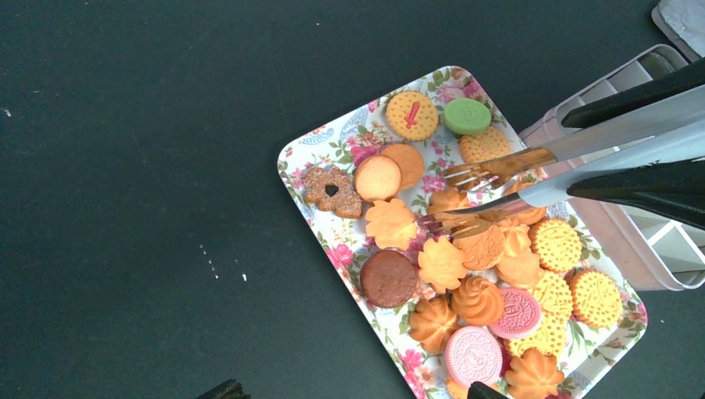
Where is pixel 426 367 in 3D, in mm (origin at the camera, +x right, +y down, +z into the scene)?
(55, 128, 279)

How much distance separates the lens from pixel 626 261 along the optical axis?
0.31m

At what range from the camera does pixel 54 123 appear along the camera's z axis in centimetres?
28.6

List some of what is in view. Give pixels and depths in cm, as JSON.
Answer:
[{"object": "flower-patterned tray", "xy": [328, 145], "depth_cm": 31.9}, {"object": "cookies", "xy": [441, 264], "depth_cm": 28.8}]

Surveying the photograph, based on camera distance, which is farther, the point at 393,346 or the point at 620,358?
the point at 620,358

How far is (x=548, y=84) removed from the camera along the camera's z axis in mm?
386

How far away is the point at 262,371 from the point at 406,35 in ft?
1.11

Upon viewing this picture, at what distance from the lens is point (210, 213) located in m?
0.29

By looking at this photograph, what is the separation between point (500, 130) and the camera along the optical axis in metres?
0.34

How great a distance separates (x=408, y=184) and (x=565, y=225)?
14.9 centimetres

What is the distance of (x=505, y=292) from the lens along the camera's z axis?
295 mm

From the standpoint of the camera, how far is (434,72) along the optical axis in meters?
0.35

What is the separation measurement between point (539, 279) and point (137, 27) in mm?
412

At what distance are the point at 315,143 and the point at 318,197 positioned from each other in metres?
0.05

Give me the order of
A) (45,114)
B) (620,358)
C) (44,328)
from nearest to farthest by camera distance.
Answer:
(44,328) < (45,114) < (620,358)

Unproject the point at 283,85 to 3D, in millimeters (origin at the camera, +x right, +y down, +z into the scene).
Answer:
(-66, -107, 331)

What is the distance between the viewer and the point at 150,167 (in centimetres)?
28.9

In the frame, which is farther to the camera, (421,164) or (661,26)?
(661,26)
